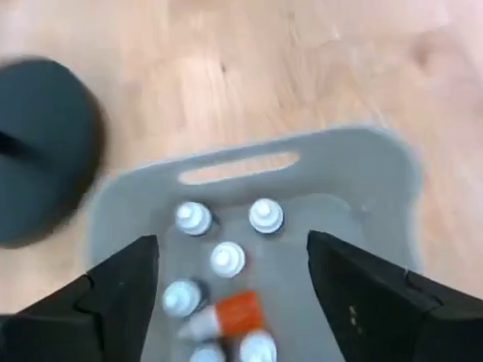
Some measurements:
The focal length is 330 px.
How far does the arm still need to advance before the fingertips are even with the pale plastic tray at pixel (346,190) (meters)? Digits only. 0.07
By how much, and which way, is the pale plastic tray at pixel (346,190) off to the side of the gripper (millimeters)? 72 to the right
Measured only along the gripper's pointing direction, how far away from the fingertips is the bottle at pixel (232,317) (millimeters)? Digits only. 49
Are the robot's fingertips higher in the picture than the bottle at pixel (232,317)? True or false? true
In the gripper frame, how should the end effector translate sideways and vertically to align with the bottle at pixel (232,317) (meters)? 0.01 to the right; 0.08 down
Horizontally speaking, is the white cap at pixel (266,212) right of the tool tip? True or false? true
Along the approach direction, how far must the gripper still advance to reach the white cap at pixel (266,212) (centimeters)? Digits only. 6
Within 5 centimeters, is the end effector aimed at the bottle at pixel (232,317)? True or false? false
